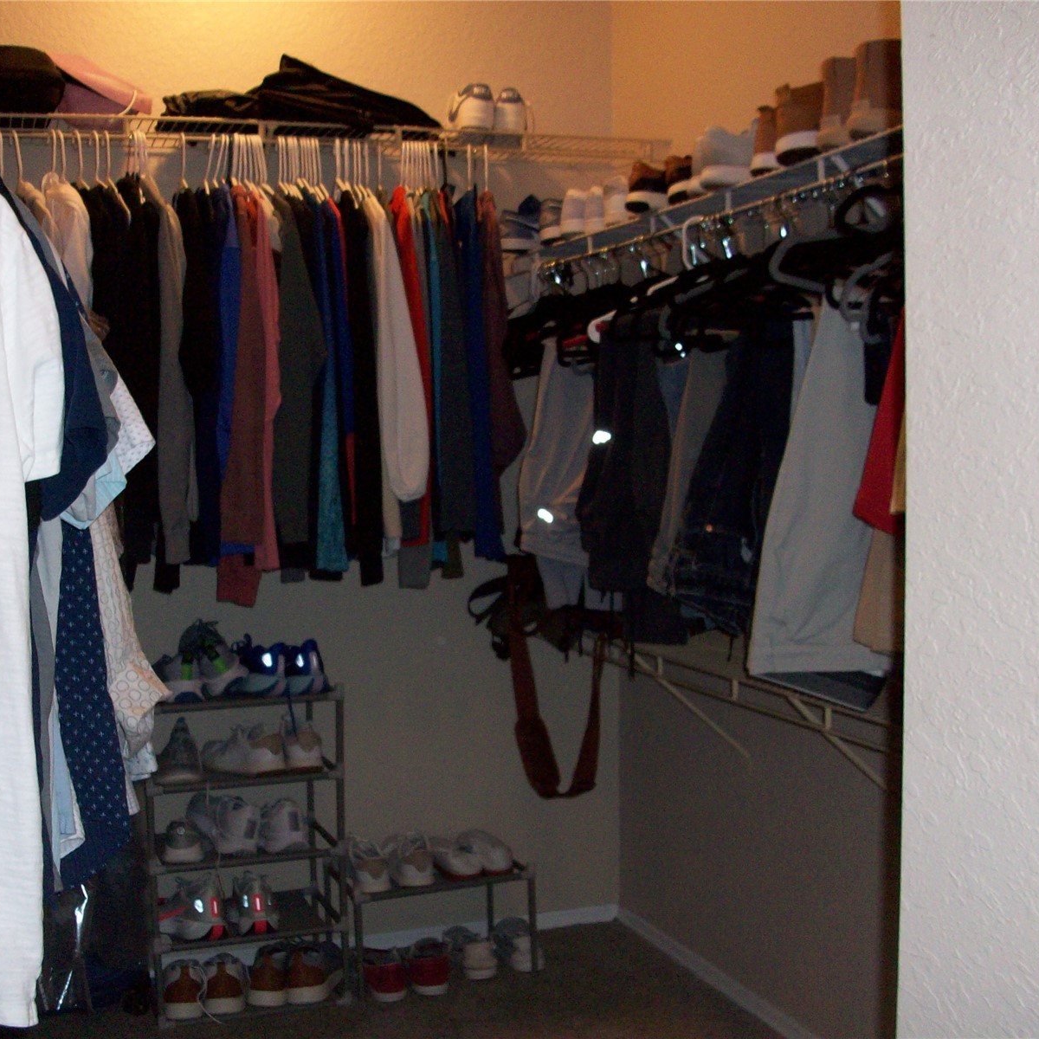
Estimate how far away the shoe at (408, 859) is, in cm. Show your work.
Edge pixels: (408, 832), (408, 887)
Physical size across the line of sight ≈ 13.7 cm
Apparent size = 887 − 832 = 55 px
Focal length ≈ 1360 px
Depth = focal length × physical size / apparent size = 1360 × 13.7 / 55 = 338.8 cm
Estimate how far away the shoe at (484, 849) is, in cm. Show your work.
Edge pixels: (468, 829), (507, 871)
Physical size across the line of sight ≈ 14.9 cm
Apparent size = √((507 − 468)² + (871 − 829)²) = 57 px
Depth = focal length × physical size / apparent size = 1360 × 14.9 / 57 = 355.5 cm
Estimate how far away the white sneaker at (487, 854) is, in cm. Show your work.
Edge pixels: (468, 829), (507, 871)
Physical size across the line of sight ≈ 15.0 cm
Apparent size = √((507 − 468)² + (871 − 829)²) = 57 px
Depth = focal length × physical size / apparent size = 1360 × 15.0 / 57 = 357.9 cm
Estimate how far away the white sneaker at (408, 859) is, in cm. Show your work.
Edge pixels: (409, 832), (409, 887)
Physical size across the line of sight ≈ 13.8 cm
Apparent size = 887 − 832 = 55 px
Depth = focal length × physical size / apparent size = 1360 × 13.8 / 55 = 341.2 cm
